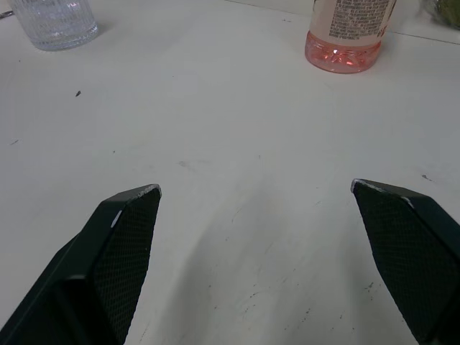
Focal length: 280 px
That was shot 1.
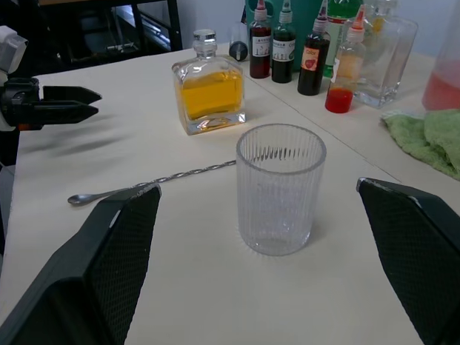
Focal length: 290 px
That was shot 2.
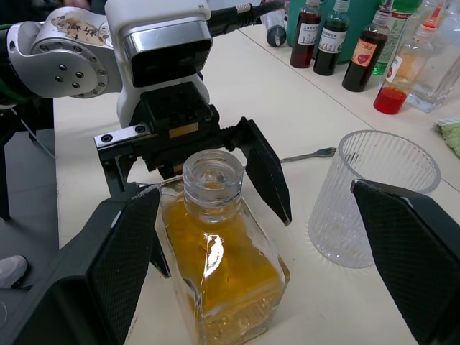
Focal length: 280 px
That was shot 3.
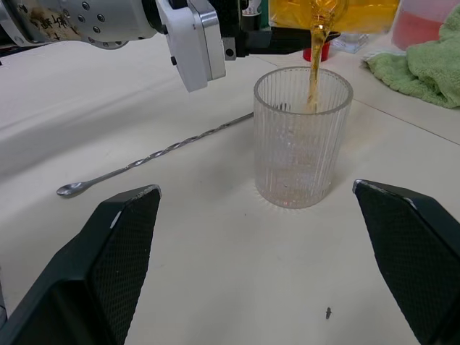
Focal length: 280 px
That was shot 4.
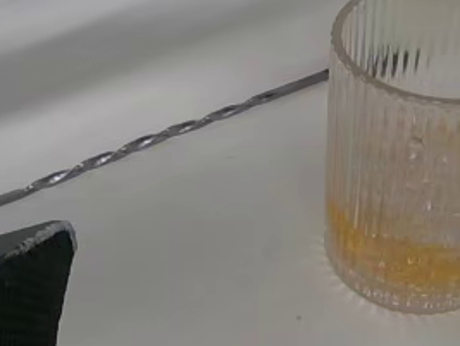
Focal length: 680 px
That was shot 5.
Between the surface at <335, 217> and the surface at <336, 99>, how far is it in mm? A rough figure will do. 50 mm
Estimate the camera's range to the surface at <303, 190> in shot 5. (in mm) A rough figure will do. 286 mm
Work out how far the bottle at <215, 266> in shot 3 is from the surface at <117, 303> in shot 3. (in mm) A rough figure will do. 71 mm
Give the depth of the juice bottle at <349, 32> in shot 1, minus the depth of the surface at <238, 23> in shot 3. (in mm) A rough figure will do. 42 mm
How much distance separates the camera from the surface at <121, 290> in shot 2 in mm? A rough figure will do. 69 mm
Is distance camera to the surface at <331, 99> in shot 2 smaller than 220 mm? no
